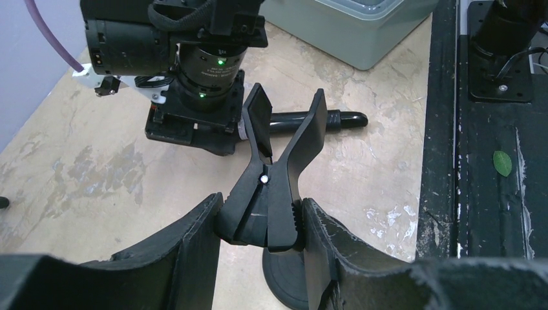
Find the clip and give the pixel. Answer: (293, 155)
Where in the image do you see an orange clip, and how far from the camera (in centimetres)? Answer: not in the image
